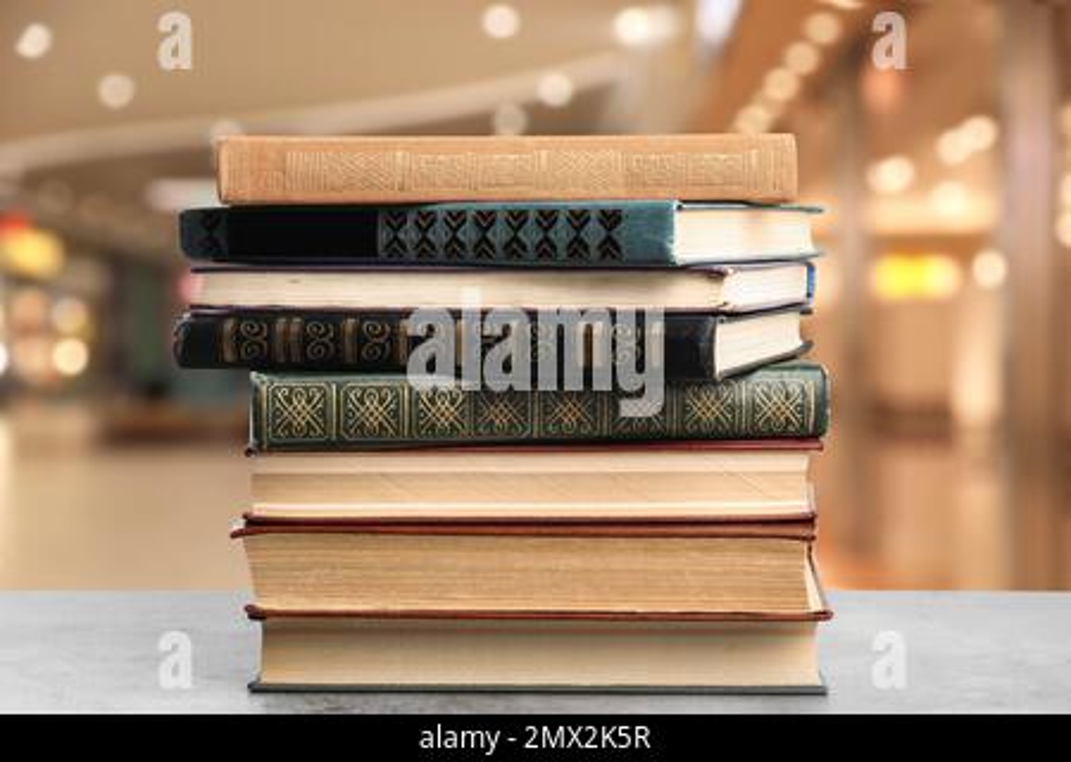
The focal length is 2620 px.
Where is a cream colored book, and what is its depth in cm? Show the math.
Location: (503, 167)
Edges: (217, 167), (793, 167)
Size in pixels = 793 − 217 = 576 px
Real size ≈ 20.7 cm
Depth = focal length × real size ÷ size in pixels = 2620 × 20.7 ÷ 576 = 94.2 cm
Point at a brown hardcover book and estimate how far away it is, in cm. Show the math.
Location: (541, 648)
Edges: (265, 653), (817, 653)
Size in pixels = 817 − 265 = 552 px
Real size ≈ 19.8 cm
Depth = focal length × real size ÷ size in pixels = 2620 × 19.8 ÷ 552 = 94.0 cm
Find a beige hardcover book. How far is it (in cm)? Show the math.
Location: (531, 570)
Edges: (251, 565), (808, 570)
Size in pixels = √((808 − 251)² + (570 − 565)²) = 557 px
Real size ≈ 19.7 cm
Depth = focal length × real size ÷ size in pixels = 2620 × 19.7 ÷ 557 = 92.7 cm
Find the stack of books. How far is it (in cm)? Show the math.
Location: (520, 408)
Edges: (182, 241), (810, 532)
Size in pixels = √((810 − 182)² + (532 − 241)²) = 692 px
Real size ≈ 24.6 cm
Depth = focal length × real size ÷ size in pixels = 2620 × 24.6 ÷ 692 = 93.1 cm
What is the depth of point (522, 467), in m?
0.93
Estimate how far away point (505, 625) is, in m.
0.94
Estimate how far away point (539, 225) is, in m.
0.93
